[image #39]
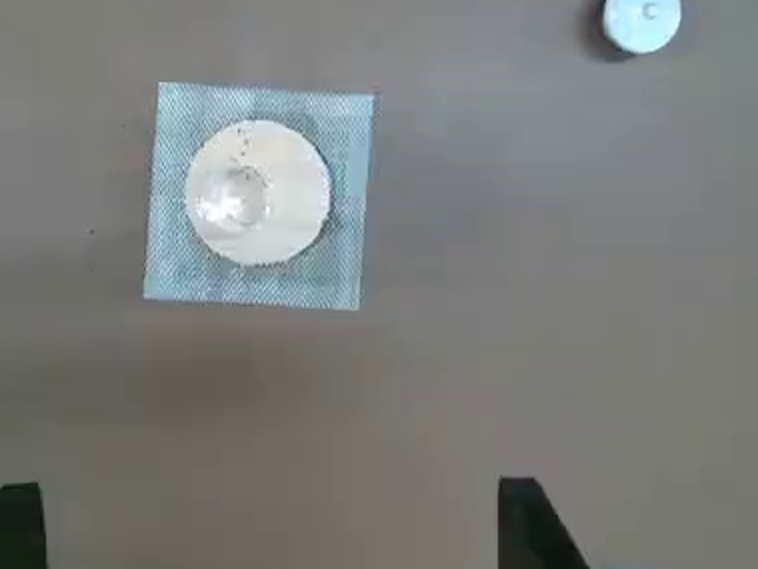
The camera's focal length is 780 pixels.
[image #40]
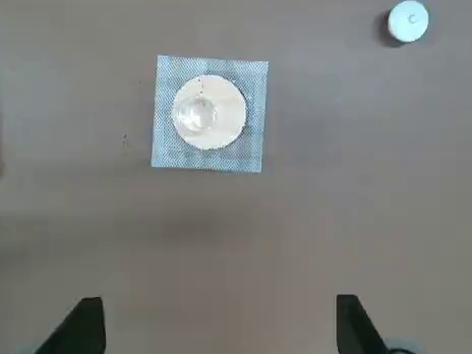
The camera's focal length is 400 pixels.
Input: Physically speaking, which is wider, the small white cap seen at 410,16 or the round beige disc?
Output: the round beige disc
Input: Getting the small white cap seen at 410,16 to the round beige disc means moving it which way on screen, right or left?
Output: left
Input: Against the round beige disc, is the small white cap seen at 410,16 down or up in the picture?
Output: up
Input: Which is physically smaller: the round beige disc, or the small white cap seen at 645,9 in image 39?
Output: the small white cap
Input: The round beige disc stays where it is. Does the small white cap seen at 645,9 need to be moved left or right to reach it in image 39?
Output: left
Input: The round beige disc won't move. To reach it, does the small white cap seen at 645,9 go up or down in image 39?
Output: down
